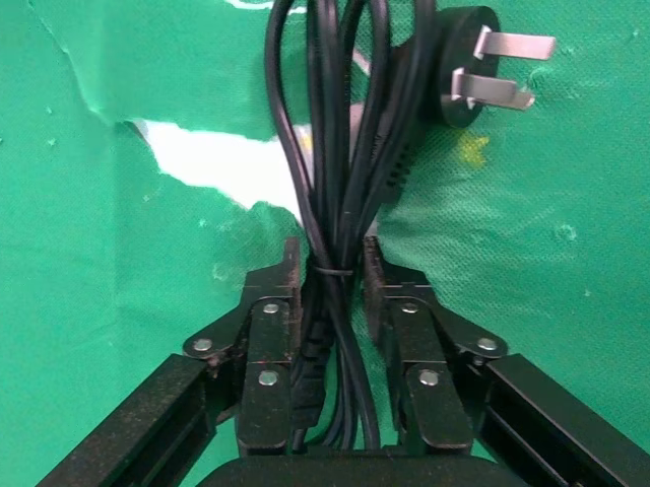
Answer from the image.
**Camera-to-surface at (531, 175) range, in mm? Tell me briefly.**
Close to 166 mm.

**Does the surface at (539, 345) sit beyond the 83 mm mark from the camera? Return a boolean.**
true

**Of the two, the surface at (498, 109) and the surface at (48, 79), which is closest to the camera? Tell me briefly.**
The surface at (498, 109), I think.

**Is the separation between the surface at (193, 55) and the camera under 300 mm? Return a boolean.**
true

**Which is closer: the surface at (465, 89), the surface at (518, 231)? Answer in a sentence.**
The surface at (465, 89) is nearer the lens.

**Estimate how far the surface at (531, 175) lies from the surface at (518, 231) in the physical scene. Use mm. Tell me briefly.**
Approximately 21 mm.

**The surface at (498, 109) and the surface at (465, 89): distance, in mm? Answer in a sentence.**
It comes to 31 mm.

